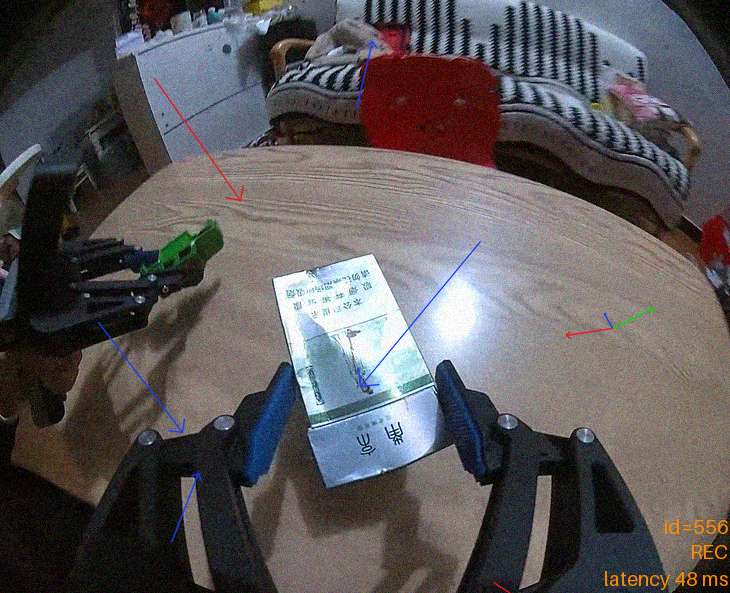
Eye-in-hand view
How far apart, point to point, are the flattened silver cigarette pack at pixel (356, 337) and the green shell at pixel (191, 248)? 6.2 in
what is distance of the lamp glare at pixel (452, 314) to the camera 7.9 in
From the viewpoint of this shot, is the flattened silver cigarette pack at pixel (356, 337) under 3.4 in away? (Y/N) N
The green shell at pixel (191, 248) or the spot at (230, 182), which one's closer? The green shell at pixel (191, 248)
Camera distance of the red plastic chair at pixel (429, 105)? 20.9 in
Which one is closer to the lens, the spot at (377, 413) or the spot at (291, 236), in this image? The spot at (377, 413)
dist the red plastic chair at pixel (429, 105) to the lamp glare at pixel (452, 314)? 22.8 in
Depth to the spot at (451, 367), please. 4.3 in
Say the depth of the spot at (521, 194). 11.2 in
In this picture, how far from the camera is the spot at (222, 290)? 9.1 in
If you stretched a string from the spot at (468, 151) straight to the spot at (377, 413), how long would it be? 26.2 in
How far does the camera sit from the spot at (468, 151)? 22.7 in
